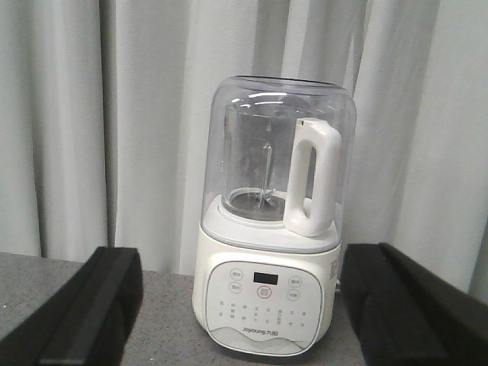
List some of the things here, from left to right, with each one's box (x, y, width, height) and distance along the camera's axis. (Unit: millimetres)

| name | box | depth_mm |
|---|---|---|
| light gray curtain | [0, 0, 488, 298] | 646 |
| white blender | [193, 76, 162, 280] | 468 |

